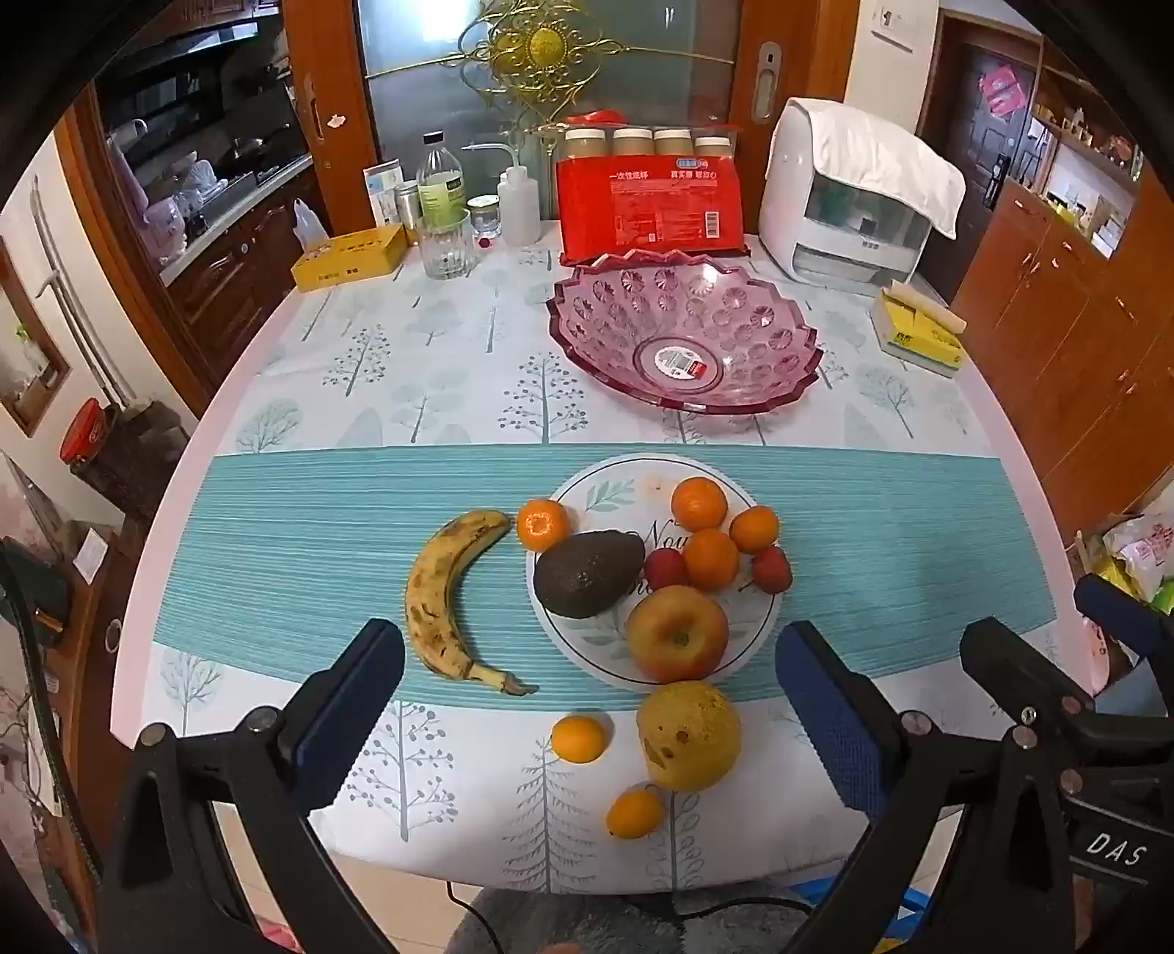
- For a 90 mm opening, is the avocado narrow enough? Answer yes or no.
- yes
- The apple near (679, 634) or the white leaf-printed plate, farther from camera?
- the white leaf-printed plate
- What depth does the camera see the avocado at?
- 290 mm
